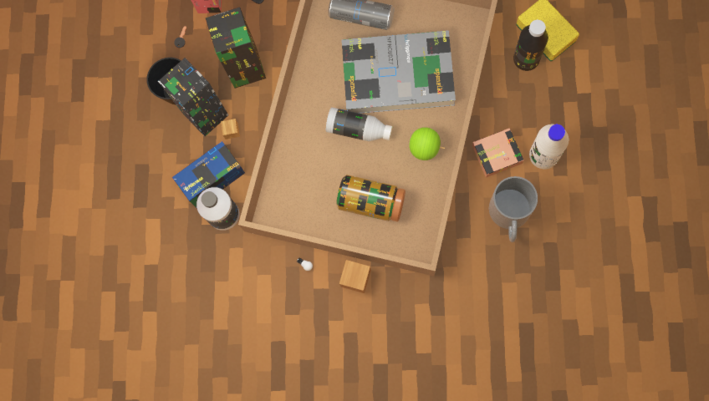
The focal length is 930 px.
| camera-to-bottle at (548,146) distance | 178cm. |
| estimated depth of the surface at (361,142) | 194cm. |
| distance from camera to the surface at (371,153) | 193cm. |
